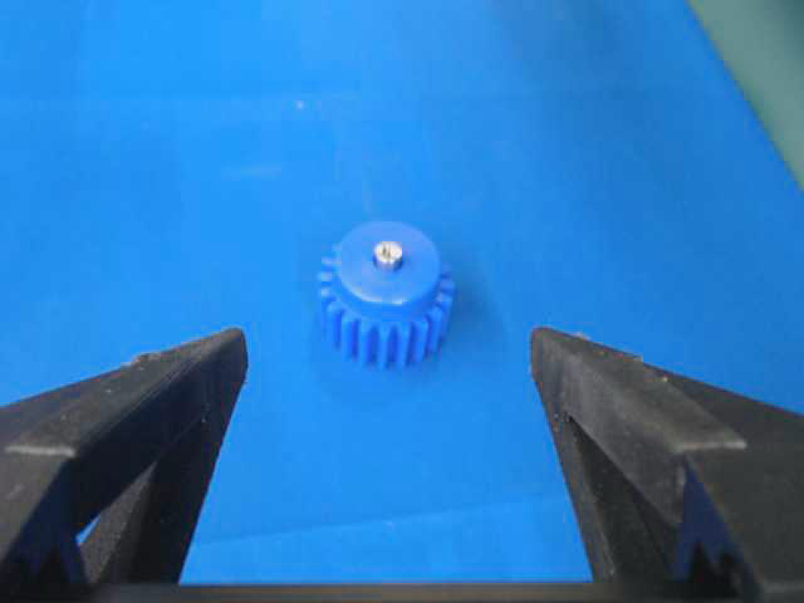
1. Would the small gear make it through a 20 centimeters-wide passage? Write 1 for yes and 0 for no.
1
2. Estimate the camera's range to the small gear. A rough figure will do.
About 36 centimeters
